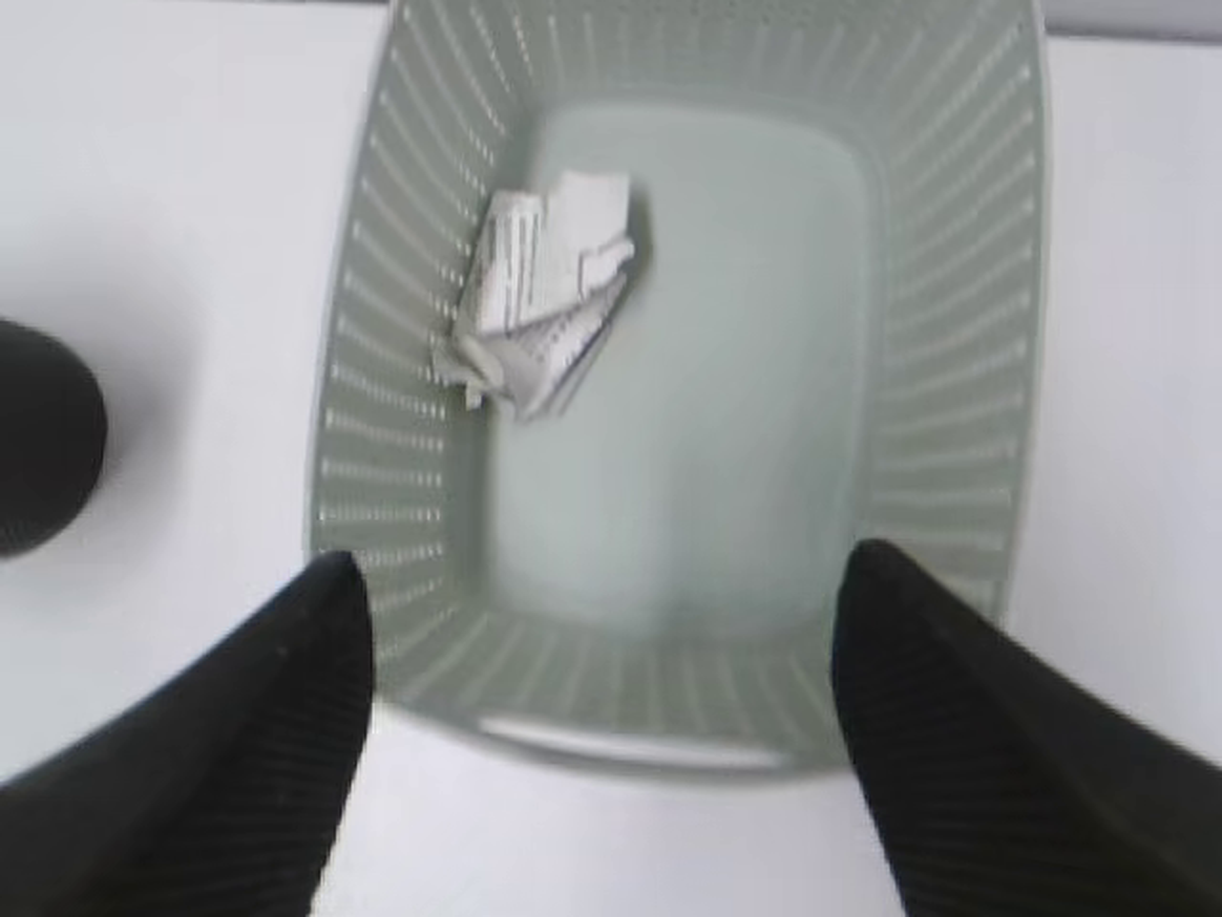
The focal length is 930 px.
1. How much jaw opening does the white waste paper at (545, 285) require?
approximately 4.4 cm
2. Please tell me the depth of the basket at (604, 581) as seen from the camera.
approximately 27.6 cm
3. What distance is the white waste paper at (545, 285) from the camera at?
approximately 27.4 cm
